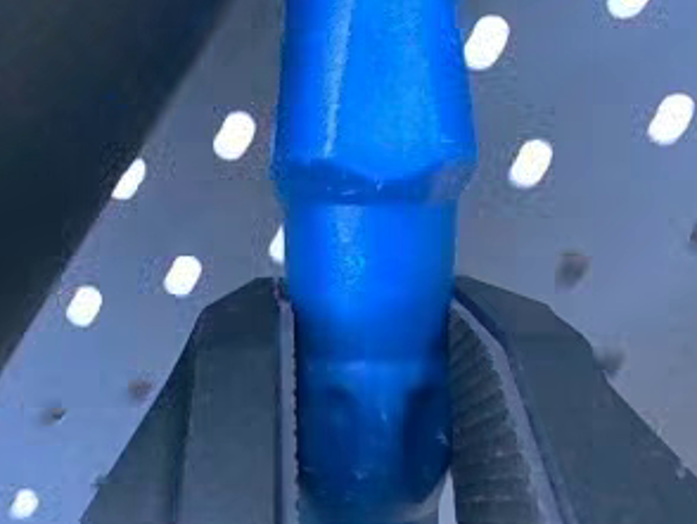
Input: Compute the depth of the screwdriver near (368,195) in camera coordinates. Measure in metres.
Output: 0.086 metres.
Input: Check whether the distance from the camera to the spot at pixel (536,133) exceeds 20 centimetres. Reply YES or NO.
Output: NO.
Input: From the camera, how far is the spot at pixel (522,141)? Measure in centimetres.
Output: 14.0 centimetres.
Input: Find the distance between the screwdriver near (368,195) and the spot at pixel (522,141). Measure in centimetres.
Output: 6.1 centimetres.
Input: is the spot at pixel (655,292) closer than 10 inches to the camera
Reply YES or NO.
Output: YES.
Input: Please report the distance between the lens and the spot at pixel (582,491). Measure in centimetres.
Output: 6.6 centimetres.
